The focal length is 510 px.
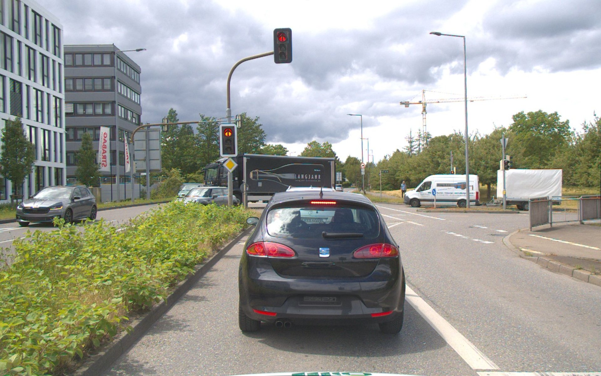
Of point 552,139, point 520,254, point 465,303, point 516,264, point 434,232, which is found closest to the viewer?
point 465,303

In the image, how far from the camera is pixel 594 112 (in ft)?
160

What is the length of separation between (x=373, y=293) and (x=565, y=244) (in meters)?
10.7

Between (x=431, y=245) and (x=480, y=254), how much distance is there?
194 centimetres

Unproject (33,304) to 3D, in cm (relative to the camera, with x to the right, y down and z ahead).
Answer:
(-259, 109, 483)

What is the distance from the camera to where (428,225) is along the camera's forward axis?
65.9ft

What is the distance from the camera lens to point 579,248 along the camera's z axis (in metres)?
12.6

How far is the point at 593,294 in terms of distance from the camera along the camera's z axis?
7396mm

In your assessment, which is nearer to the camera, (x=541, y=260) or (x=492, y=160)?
(x=541, y=260)

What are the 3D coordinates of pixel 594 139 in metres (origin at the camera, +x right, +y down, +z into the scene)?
(28.75, -4.31, 50.28)

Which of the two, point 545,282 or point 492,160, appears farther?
point 492,160

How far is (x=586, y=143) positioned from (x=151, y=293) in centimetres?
5129

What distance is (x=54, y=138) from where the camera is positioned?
5145 cm

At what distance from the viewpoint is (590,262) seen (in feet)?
31.1

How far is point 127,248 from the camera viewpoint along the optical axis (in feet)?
24.9

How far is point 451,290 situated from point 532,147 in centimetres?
6236

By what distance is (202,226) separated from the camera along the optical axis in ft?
44.6

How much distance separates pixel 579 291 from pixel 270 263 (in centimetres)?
534

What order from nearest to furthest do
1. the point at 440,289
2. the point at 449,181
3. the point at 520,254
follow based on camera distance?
the point at 440,289 < the point at 520,254 < the point at 449,181

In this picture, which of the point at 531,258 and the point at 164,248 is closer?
the point at 164,248

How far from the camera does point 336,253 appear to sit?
4.75 metres

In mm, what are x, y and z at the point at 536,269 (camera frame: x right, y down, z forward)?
(4441, 1538, 9687)

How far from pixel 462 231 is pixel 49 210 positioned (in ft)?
48.9
